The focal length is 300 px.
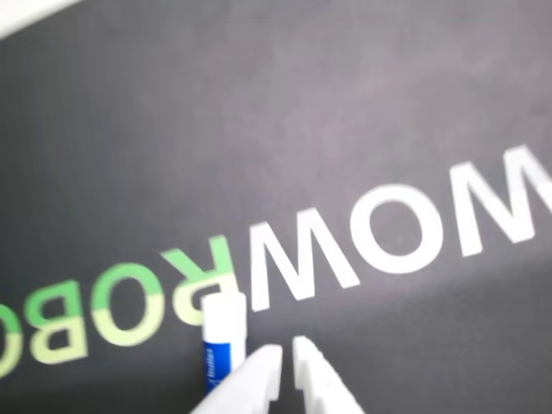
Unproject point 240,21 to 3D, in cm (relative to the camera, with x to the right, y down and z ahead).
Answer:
(-1.8, -10.1, 15.9)

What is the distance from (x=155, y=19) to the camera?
16.8 centimetres

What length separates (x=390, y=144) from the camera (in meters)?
0.139

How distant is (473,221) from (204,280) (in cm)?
12.3

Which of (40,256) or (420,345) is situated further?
(40,256)

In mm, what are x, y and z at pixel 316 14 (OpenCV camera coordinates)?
(22, -101, 153)

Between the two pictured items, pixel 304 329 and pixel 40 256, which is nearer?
pixel 304 329

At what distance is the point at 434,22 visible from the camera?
0.470 feet

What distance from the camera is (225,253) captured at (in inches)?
5.68

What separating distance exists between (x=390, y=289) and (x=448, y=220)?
39mm

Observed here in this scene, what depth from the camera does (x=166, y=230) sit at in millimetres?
150

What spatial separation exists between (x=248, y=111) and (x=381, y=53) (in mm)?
70

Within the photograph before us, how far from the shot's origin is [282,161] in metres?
0.146

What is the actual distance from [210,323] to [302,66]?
5.05 inches

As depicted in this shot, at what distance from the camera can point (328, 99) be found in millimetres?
146

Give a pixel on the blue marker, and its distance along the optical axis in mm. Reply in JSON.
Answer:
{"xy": [222, 341], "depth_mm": 121}

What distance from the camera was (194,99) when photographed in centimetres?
15.7
